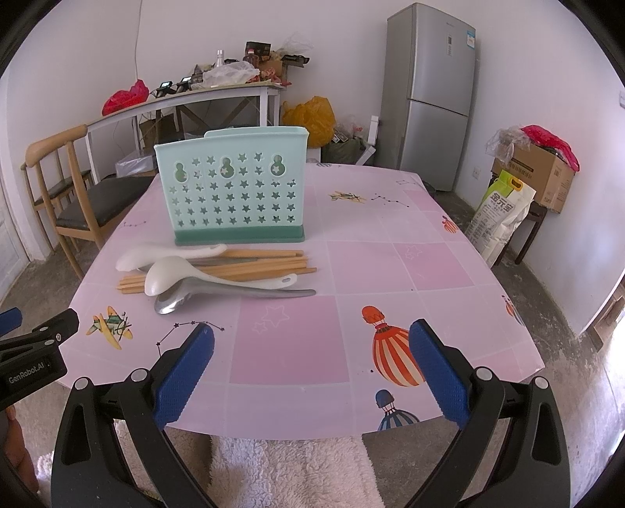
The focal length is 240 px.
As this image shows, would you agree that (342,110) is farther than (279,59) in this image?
Yes

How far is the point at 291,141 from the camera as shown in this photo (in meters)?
0.235

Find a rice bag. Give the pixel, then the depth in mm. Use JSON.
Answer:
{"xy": [504, 210], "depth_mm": 881}

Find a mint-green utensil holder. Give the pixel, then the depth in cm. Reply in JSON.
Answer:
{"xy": [234, 191], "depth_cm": 26.5}

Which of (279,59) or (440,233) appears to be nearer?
(440,233)

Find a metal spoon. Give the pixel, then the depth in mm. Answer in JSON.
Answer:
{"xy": [189, 290], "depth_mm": 215}

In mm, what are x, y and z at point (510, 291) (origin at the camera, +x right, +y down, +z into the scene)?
(1046, 171, 915)

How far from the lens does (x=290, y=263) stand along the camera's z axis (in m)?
0.273

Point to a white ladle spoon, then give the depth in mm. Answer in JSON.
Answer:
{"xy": [172, 273], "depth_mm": 216}

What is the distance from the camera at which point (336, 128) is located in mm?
1846

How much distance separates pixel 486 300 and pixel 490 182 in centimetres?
122.9

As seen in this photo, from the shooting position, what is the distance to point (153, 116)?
1.401 meters

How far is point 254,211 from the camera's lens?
0.936ft

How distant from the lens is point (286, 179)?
264mm

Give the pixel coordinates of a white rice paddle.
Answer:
(156,253)

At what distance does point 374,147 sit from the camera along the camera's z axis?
1980 mm

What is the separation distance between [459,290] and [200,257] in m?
0.323

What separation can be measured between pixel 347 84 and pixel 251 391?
7.521 feet

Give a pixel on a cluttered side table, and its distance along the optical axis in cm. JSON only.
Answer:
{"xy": [219, 93], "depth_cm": 79.2}

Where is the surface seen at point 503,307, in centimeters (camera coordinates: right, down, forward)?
(24.9, 6.3, 22.9)

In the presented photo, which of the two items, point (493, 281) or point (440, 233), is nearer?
point (493, 281)

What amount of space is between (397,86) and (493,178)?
108.6 cm

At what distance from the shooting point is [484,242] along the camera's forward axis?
0.970 m
